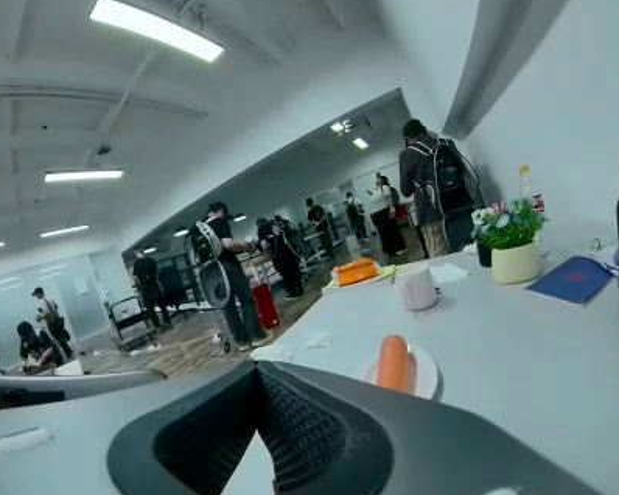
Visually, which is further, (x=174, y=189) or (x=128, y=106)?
(x=174, y=189)

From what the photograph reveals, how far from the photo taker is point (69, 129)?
2008 mm

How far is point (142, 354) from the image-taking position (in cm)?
256.4

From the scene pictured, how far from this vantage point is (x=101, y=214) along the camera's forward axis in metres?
3.747

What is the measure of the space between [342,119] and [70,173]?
3670 millimetres

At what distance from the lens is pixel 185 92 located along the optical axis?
2.518m

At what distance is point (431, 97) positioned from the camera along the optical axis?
5.914 ft

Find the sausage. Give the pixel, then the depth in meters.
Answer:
[389,360], 0.336 meters

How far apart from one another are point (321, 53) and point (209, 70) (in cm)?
140.4

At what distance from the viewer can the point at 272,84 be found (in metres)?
2.732

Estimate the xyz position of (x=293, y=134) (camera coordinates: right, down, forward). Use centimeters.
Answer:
(-16.6, -140.3, 276.3)

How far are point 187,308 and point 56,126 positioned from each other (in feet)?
12.798

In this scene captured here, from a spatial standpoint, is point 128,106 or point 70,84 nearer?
point 70,84

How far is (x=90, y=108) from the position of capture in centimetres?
197.6

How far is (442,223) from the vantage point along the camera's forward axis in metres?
1.514

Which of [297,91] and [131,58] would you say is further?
[297,91]

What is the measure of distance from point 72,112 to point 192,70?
1.743 m

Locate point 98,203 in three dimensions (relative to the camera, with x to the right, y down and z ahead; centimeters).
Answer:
(-443.4, -96.0, 371.5)
